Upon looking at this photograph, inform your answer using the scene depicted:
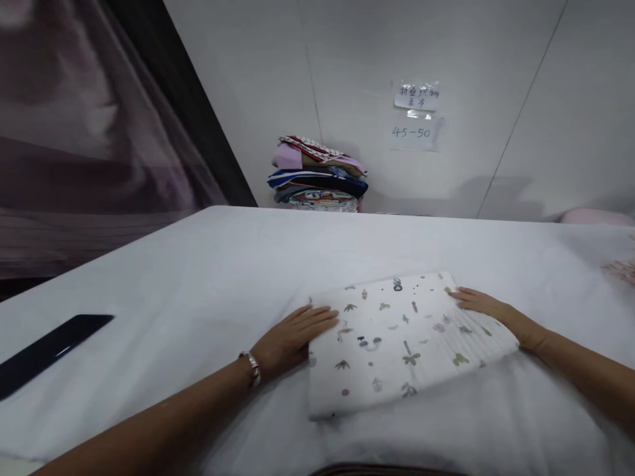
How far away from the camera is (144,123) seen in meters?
1.385

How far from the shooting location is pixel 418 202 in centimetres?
129.2

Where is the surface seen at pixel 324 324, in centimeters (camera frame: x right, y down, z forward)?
(1.7, 19.9, 36.9)

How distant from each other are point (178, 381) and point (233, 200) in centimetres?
176.4

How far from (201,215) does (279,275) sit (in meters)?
0.610

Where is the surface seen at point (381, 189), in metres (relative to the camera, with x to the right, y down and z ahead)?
(0.414, -0.422, 1.263)

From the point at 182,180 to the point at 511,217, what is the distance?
2212mm

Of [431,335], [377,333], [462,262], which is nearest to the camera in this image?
[431,335]

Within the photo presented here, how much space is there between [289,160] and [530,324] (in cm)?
108.1

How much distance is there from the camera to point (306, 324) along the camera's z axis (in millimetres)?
364

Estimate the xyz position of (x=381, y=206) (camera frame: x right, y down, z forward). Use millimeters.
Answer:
(438, -296, 1357)

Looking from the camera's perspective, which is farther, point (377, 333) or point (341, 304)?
point (341, 304)

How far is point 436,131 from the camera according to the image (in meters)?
0.943

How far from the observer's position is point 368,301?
1.302ft

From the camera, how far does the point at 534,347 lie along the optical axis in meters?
0.239

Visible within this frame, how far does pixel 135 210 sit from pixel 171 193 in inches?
8.30

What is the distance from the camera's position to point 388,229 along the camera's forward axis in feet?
2.280

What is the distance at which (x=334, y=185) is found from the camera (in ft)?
4.197

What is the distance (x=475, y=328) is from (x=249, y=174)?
57.09 inches

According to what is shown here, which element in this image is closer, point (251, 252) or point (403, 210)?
point (251, 252)

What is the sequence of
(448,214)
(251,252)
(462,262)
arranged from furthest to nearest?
(448,214), (251,252), (462,262)

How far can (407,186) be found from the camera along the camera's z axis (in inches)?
47.81

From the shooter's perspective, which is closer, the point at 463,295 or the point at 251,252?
the point at 463,295
